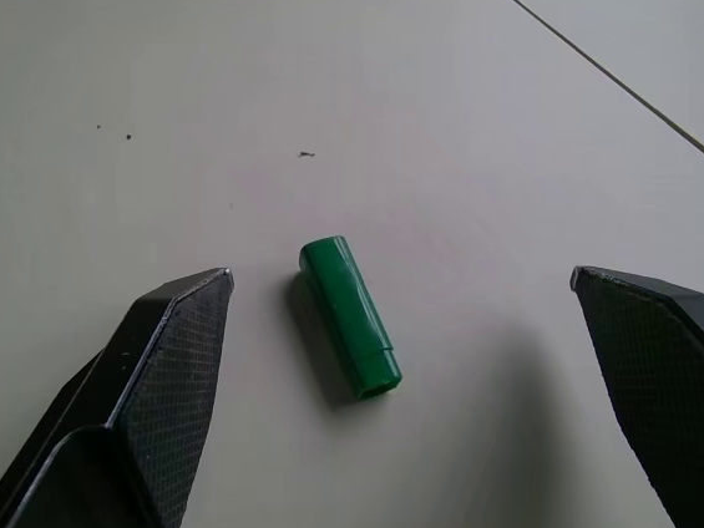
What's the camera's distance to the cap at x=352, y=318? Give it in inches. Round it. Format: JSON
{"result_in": 4}
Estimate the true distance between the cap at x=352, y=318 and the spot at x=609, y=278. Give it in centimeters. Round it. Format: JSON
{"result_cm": 5}
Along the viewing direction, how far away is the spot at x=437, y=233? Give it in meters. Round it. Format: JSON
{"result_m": 0.13}
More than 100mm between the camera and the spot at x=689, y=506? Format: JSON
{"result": false}
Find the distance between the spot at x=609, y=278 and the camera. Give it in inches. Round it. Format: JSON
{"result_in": 4}
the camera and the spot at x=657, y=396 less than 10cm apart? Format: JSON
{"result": true}
